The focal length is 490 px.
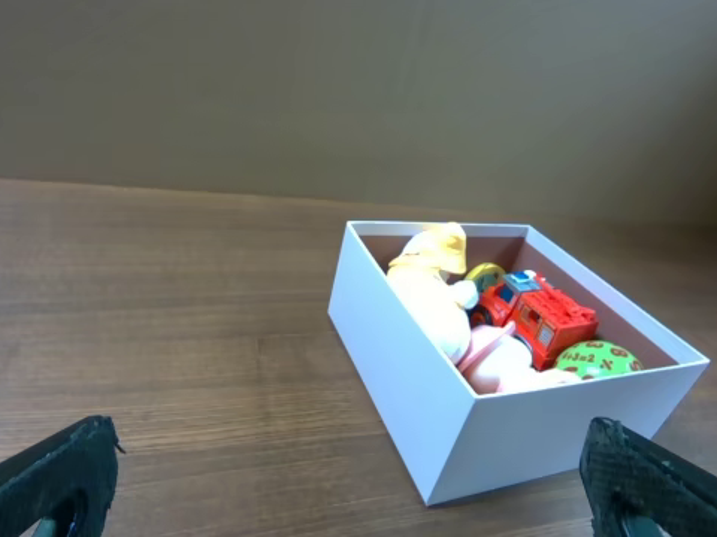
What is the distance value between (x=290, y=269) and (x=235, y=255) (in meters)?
0.058

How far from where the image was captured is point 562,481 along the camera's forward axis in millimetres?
321

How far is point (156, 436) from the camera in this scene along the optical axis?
11.38 inches

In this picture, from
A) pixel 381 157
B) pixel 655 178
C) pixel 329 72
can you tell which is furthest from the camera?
pixel 655 178

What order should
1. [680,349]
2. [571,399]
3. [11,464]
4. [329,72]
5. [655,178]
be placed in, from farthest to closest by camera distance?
[655,178] → [329,72] → [680,349] → [571,399] → [11,464]

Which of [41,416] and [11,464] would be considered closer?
[11,464]

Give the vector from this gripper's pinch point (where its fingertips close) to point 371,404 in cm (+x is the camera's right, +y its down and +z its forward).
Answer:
(1.1, 6.4, 25.1)

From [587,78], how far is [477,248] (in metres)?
0.389

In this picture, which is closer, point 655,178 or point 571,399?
point 571,399

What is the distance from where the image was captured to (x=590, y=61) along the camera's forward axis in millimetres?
655

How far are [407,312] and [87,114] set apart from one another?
440 millimetres

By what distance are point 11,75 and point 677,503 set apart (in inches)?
24.27

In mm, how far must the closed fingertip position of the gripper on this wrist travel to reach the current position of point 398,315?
214

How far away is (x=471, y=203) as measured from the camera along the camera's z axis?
0.730 m

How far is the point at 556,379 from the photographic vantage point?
0.332m

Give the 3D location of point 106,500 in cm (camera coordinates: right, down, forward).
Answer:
(-4.8, 4.4, 9.1)

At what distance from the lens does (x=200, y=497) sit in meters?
0.262

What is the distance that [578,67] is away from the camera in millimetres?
656

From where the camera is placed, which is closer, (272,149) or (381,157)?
(272,149)

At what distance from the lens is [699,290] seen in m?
0.648

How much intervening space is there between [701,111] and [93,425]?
93.1 centimetres

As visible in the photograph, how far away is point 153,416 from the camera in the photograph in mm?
300

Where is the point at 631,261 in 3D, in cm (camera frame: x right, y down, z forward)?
(38.3, -0.9, 68.2)

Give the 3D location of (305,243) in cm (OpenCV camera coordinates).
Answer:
(-5.9, -2.7, 53.7)

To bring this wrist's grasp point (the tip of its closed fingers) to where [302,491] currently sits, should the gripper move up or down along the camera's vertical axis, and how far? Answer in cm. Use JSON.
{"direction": "down", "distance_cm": 9.5}

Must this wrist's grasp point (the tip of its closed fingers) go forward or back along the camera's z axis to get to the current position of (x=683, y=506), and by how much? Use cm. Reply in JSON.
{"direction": "back", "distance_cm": 2.8}

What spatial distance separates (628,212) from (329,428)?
0.733m
